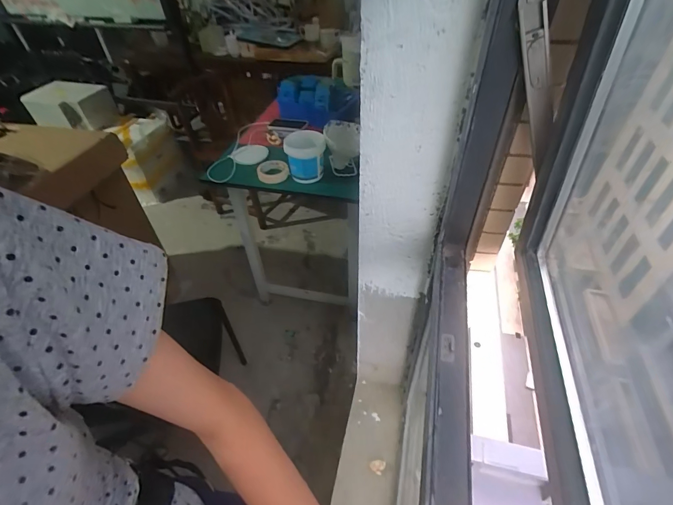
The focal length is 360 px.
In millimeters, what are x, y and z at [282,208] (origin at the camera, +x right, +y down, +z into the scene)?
(-368, -299, 2456)

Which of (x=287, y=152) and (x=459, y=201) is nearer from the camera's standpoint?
(x=459, y=201)

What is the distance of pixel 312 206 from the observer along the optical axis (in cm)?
236.2

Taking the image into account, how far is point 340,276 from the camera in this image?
2.062 meters

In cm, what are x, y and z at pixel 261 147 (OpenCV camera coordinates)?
(-28.9, -40.6, 139.0)

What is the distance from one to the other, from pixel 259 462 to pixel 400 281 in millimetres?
508

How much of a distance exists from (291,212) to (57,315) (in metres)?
2.290

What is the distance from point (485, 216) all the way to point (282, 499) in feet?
1.650

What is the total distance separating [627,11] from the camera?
0.316m

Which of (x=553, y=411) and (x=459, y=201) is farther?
(x=459, y=201)

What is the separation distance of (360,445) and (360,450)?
0.012 metres

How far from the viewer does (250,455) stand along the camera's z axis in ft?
1.079

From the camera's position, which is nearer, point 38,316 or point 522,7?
point 38,316

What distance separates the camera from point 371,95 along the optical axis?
51.0 cm

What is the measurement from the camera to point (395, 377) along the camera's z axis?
1.086 metres

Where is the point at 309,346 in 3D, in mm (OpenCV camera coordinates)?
(-122, 422, 1605)

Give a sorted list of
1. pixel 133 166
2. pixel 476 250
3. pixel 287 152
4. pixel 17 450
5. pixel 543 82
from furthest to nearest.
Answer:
pixel 133 166
pixel 287 152
pixel 476 250
pixel 543 82
pixel 17 450

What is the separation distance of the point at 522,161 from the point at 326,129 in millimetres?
790

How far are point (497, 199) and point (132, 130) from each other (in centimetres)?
259.9

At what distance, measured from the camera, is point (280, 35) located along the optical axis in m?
2.533

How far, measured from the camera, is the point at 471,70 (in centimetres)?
45.2

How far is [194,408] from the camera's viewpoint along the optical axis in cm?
32.6

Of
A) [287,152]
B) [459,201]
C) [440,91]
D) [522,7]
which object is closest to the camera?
[522,7]
